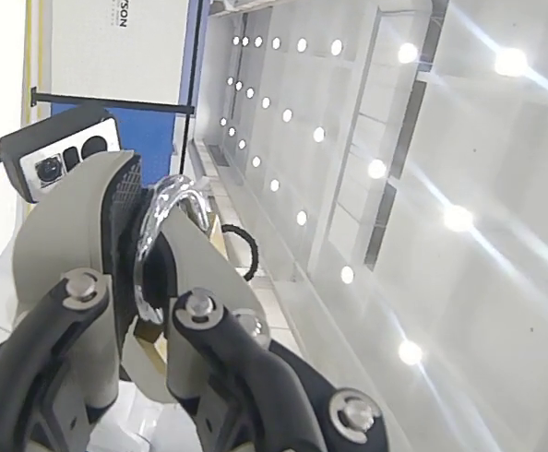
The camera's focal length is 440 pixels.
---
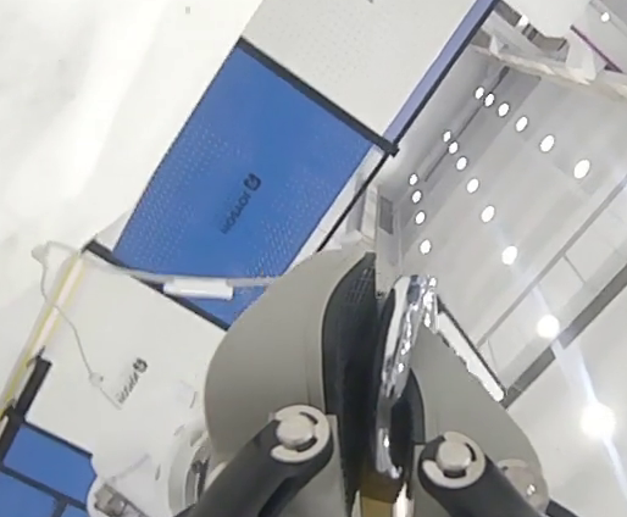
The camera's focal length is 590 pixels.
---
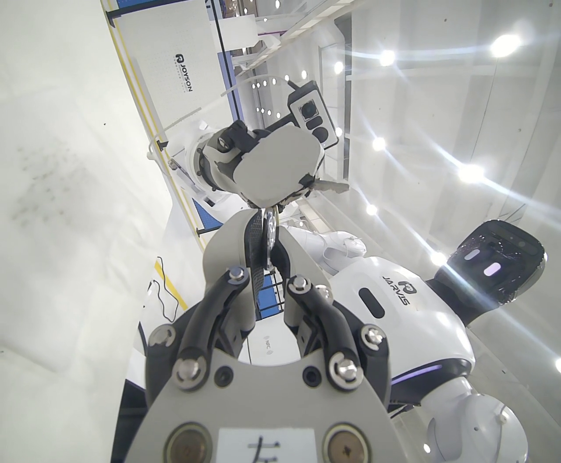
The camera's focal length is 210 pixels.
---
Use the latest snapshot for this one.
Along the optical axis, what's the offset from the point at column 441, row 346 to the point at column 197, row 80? ~2.06 meters
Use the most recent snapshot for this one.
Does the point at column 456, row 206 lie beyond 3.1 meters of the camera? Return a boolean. true
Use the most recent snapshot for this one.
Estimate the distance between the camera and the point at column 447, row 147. ~5.24 meters
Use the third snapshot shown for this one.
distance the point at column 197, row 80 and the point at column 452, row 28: ~5.96 meters
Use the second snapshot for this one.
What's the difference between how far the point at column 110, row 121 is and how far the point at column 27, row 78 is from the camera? ~0.14 meters
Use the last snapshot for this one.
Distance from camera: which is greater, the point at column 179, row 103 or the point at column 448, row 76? the point at column 448, row 76
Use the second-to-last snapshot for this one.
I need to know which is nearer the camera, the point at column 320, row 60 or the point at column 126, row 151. the point at column 126, row 151
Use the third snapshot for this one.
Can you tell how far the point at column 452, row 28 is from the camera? ~4.13 meters
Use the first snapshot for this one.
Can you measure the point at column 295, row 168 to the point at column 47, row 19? ~4.83 meters
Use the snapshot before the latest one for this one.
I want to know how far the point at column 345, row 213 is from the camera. ~3.32 meters
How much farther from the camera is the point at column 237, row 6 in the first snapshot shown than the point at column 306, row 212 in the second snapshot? 3.78 meters
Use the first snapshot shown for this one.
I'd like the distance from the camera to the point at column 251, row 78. ~7.61 meters
